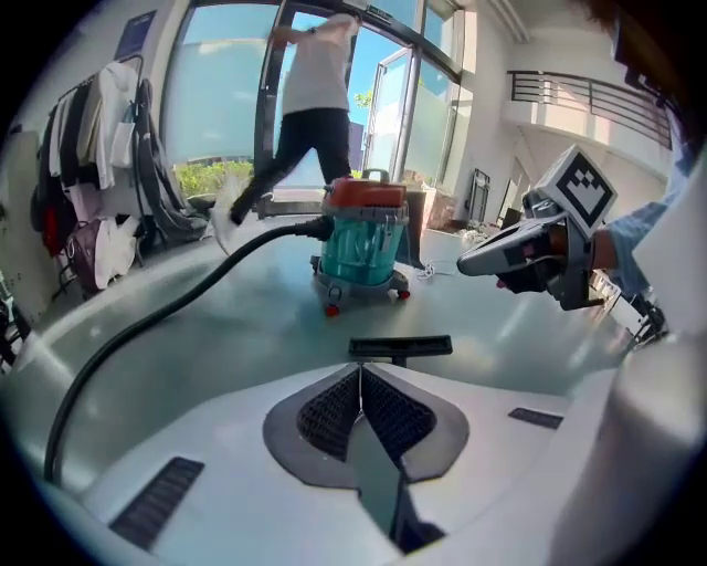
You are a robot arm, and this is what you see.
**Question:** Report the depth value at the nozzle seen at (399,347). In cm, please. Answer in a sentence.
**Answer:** The distance from the camera to the nozzle seen at (399,347) comes out to 40.5 cm.

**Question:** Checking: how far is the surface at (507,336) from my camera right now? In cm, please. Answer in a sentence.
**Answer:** The estimated depth of the surface at (507,336) from the camera is 55.1 cm.

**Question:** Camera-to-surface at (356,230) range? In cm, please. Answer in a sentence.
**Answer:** Looking through the camera, the surface at (356,230) is about 47.9 cm away.

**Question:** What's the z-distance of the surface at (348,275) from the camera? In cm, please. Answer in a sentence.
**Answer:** The camera is separated from the surface at (348,275) by 56.4 cm.

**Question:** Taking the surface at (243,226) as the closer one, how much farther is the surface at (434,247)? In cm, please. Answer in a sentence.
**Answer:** Measured from the camera, the surface at (434,247) sits behind the surface at (243,226) by 21.0 cm.

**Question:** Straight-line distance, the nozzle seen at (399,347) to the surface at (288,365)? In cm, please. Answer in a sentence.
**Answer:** Between the nozzle seen at (399,347) and the surface at (288,365), the distance is 29.1 cm.

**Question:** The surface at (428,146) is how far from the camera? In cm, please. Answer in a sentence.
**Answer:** In this image, the depth of the surface at (428,146) is roughly 189.1 cm.

